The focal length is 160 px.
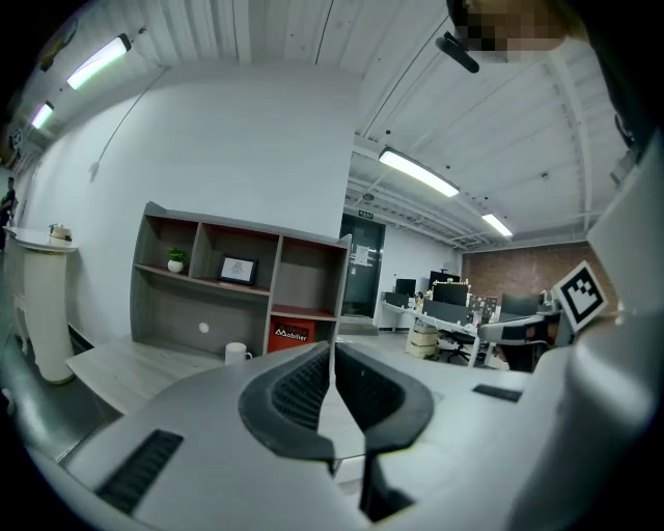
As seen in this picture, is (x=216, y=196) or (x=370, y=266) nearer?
(x=216, y=196)

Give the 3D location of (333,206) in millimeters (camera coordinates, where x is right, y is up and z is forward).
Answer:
(11, 300, 747)

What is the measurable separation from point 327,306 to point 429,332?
254.5 centimetres

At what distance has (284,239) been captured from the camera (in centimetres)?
57.3

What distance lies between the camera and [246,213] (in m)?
0.638

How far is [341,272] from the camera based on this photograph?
0.618 metres

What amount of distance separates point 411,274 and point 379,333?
174.2cm

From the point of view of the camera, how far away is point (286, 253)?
0.665 m

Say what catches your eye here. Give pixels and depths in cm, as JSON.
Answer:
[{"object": "book", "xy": [292, 335], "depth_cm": 58.2}]

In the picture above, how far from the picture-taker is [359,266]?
3.797 meters

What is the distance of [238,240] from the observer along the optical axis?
0.618 metres

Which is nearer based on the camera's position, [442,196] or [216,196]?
[216,196]

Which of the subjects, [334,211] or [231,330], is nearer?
[231,330]

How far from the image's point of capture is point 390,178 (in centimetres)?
229.5

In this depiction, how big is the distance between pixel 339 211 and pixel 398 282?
2.933 meters

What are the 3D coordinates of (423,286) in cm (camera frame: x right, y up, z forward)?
(253.9, -53.7, 393.1)

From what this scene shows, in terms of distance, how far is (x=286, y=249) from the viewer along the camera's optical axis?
665mm

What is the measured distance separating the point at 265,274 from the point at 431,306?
8.232 ft
